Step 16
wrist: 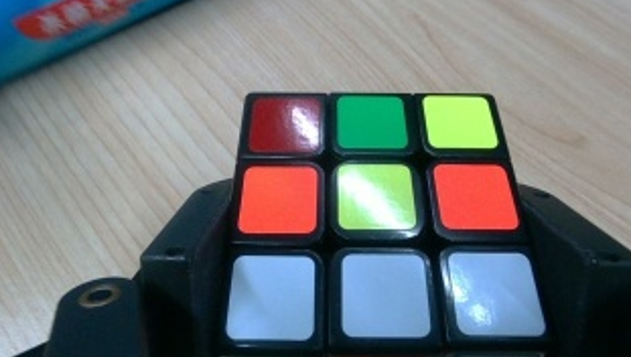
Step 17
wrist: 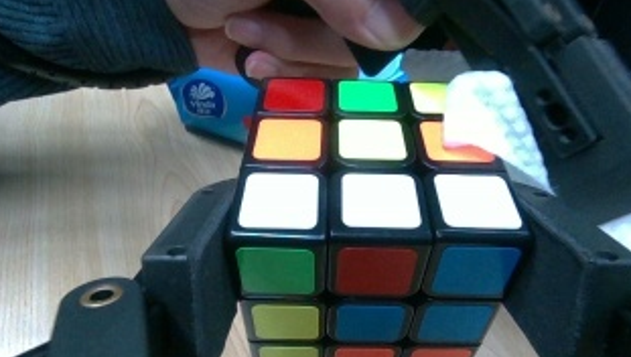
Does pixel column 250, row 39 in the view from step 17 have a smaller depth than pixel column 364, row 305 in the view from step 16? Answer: no
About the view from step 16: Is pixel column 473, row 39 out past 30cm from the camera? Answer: no
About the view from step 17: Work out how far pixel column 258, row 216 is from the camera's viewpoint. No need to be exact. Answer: 8cm
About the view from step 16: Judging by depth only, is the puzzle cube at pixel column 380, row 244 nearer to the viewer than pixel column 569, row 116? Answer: yes
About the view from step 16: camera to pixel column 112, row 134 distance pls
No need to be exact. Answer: 17cm
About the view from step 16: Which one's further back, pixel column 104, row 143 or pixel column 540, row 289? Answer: pixel column 104, row 143
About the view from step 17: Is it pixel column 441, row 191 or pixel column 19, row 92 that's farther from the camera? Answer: pixel column 19, row 92
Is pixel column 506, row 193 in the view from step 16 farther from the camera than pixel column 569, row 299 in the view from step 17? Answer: yes
